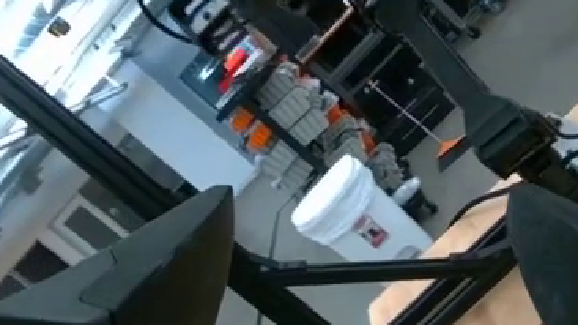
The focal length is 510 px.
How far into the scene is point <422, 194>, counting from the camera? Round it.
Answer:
109 in
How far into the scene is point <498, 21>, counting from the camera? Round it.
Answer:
155 in
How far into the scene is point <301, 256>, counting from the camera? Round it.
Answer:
148 in
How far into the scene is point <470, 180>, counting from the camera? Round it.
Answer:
103 in
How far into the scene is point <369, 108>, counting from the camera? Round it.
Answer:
160 in
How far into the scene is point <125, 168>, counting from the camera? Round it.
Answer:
25 in
